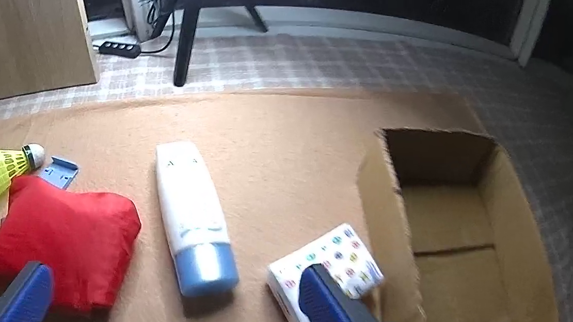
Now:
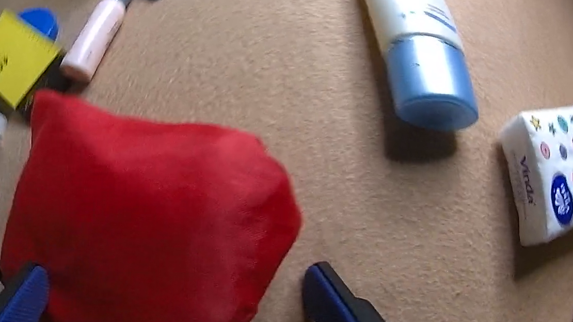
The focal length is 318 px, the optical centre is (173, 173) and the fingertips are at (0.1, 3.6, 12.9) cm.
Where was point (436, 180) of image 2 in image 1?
[222, 320]
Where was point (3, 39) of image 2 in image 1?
out of view
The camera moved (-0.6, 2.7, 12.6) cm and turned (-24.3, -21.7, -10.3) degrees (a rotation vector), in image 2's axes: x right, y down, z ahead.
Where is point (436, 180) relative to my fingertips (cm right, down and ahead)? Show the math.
Match in image 1: (222, 320)
Lens distortion: too large to triangulate
Depth ≈ 11.0 cm
Right of the camera ≈ 12.2 cm
Down from the camera ≈ 0.3 cm
Offset = (right, down, depth) - fingertips = (12.2, 0.3, 11.0) - (0.1, 3.6, 12.9) = (12.1, -3.3, -1.9) cm
If I closed now, would that point be between the fingertips? no
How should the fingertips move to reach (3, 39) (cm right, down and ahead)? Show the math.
Match in image 1: out of view, so can't triangulate
Depth ≈ 20.2 cm
Right of the camera ≈ -13.0 cm
Down from the camera ≈ -10.2 cm
Offset = (right, down, depth) - fingertips = (-13.0, -10.2, 20.2) - (0.1, 3.6, 12.9) = (-13.1, -13.8, 7.3) cm
If I closed now, would that point be between the fingertips? no
